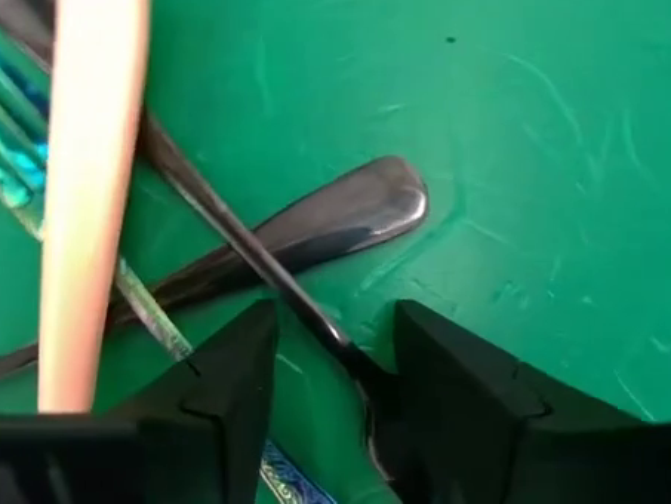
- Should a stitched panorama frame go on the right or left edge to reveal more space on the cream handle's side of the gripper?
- left
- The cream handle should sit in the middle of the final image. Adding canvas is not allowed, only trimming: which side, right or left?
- right
